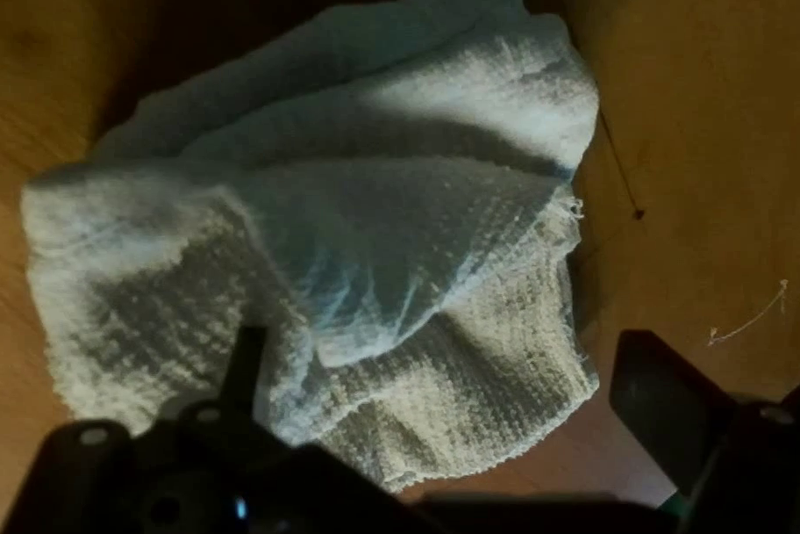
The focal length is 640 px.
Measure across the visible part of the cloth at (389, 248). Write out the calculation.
Physical size ≈ 15.6 cm
Endpoints: (64, 403), (583, 157)
Apparent size = sqrt((583 - 64)^2 + (403 - 157)^2) = 574 px
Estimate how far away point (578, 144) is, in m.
0.185
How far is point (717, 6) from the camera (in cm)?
21.9
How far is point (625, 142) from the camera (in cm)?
23.4
